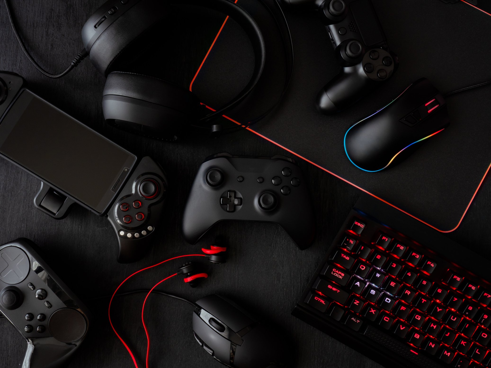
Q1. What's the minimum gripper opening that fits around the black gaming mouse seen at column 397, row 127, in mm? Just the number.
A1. 57

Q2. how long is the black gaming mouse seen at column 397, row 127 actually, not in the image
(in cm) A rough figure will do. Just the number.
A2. 12

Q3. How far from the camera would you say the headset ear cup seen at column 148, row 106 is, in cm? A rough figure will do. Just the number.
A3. 42

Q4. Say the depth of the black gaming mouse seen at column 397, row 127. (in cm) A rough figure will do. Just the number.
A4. 44

